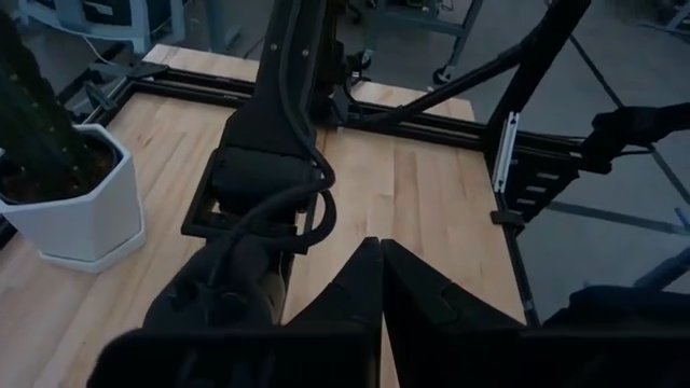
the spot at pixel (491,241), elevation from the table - 0.0 cm
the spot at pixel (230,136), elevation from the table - 29.5 cm
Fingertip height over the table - 36.4 cm
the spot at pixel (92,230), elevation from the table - 8.7 cm
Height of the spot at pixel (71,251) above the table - 4.0 cm
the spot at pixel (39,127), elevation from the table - 20.2 cm
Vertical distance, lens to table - 45.7 cm
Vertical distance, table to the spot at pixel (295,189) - 28.5 cm
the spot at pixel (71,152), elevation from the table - 16.1 cm
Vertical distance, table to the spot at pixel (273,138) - 29.6 cm
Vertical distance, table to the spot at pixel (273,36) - 32.9 cm
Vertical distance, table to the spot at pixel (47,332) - 0.0 cm
